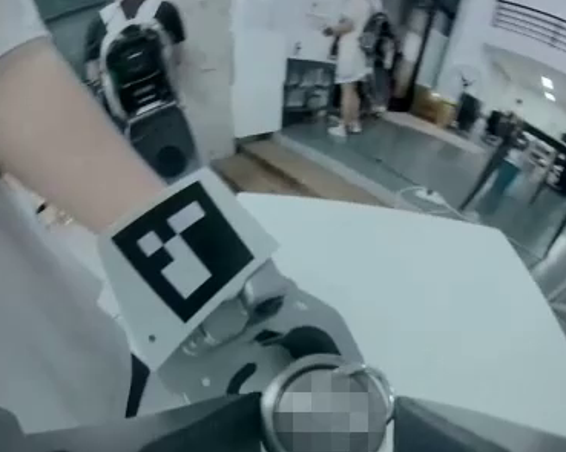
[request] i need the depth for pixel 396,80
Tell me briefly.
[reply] Around 364.4 centimeters.
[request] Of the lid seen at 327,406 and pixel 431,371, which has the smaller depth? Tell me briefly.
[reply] Going with the lid seen at 327,406.
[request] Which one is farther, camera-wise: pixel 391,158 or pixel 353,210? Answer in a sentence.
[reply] Pixel 391,158 is farther.
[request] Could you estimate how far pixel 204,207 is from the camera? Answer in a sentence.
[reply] It's 12.5 centimeters away.
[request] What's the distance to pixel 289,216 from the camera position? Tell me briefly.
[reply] Looks like 42.0 centimeters.
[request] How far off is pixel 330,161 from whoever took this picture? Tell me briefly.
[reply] Estimated at 194.5 centimeters.
